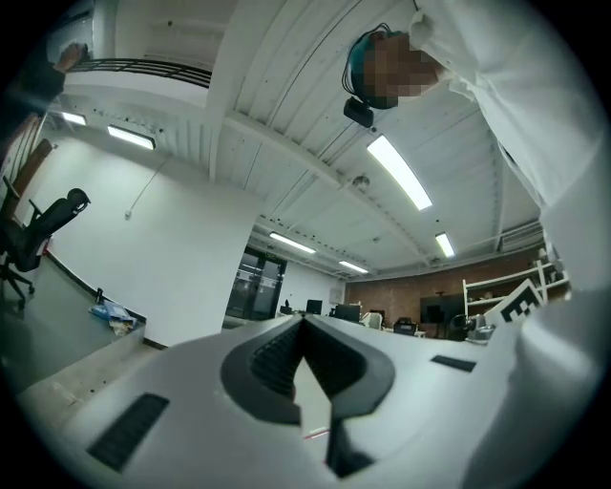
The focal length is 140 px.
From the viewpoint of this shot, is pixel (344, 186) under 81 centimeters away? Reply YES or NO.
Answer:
NO.
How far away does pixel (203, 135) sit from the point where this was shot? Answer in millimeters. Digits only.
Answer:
1419
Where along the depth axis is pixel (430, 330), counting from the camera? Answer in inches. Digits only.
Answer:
111.3
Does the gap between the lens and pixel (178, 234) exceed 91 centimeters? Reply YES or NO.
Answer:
YES.
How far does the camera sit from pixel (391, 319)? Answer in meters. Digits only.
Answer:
4.019
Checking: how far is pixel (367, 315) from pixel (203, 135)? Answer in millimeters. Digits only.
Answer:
4636
